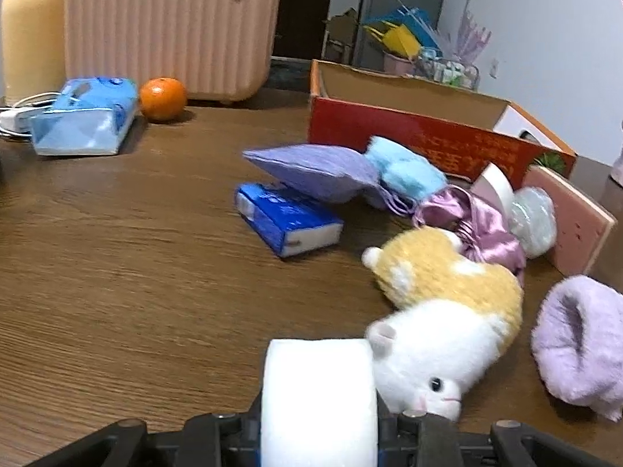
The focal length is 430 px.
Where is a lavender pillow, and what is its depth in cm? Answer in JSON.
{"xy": [327, 173], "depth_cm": 29.5}
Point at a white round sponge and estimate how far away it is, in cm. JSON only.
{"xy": [317, 448], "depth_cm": 9.8}
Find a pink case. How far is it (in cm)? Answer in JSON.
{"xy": [150, 11], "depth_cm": 46.2}
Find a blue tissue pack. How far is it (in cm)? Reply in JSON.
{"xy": [286, 217], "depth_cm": 30.9}
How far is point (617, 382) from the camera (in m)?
0.210
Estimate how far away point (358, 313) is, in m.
0.286
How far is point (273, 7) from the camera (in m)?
0.494
